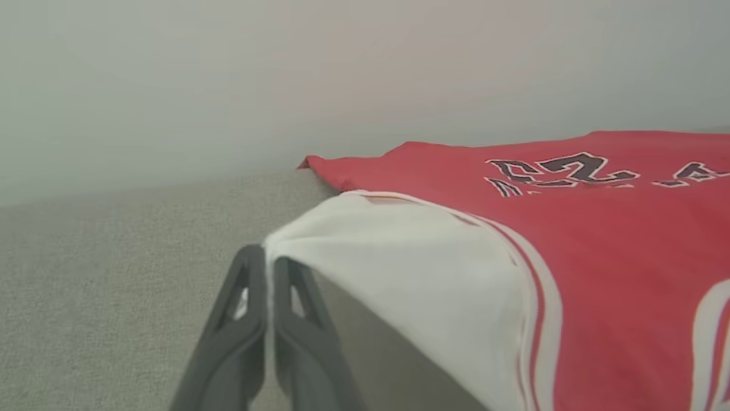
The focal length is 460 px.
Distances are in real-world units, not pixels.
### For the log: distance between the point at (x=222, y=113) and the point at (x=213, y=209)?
217 millimetres

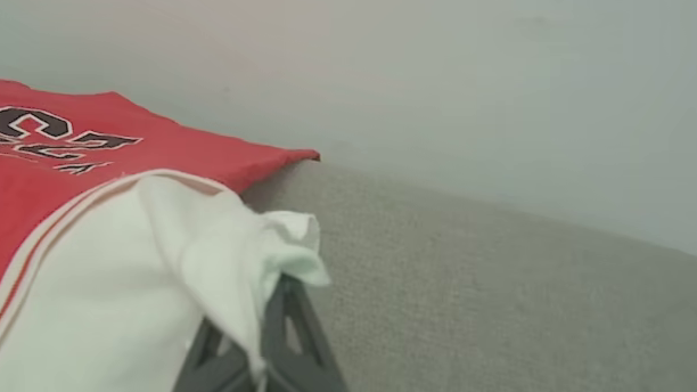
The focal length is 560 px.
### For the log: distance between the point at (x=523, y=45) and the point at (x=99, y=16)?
402 millimetres

